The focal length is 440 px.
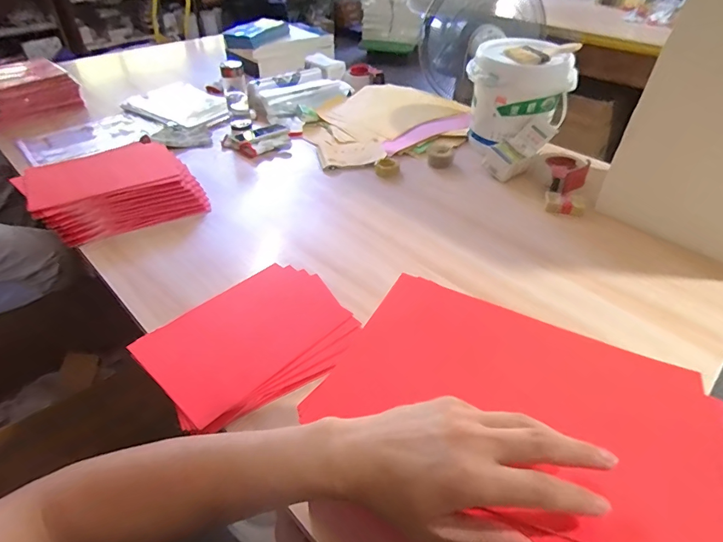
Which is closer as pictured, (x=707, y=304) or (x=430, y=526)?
(x=430, y=526)

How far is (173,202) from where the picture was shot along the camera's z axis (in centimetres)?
100.3

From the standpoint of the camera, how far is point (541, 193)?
43.05 inches

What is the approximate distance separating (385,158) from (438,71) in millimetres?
1676

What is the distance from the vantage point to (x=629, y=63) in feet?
6.71

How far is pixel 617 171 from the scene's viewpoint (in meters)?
0.97

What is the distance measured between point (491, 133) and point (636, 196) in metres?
0.41

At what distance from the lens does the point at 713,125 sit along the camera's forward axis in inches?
32.85

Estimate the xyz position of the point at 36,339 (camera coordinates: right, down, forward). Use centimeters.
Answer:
(-95.5, 20.3, 130.6)

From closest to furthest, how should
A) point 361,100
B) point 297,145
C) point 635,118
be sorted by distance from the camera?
1. point 635,118
2. point 297,145
3. point 361,100

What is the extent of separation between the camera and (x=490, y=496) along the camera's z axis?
26.2 cm

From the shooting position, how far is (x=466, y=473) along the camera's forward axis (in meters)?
0.27

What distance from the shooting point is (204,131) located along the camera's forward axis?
52.66 inches

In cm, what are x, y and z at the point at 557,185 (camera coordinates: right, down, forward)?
(48.1, -20.9, 106.9)

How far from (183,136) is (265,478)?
1.22 m

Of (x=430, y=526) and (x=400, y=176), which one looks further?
(x=400, y=176)

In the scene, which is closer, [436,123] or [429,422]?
[429,422]

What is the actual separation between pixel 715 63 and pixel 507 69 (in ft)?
1.40

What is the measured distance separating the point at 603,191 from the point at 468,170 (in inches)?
13.14

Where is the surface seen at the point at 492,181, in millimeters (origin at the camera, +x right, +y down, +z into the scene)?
(343, -234, 1139)

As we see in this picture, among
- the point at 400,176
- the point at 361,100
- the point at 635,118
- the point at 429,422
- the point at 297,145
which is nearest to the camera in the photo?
the point at 429,422

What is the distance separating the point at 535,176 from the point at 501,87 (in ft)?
0.79

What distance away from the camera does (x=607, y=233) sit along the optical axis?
3.192 feet
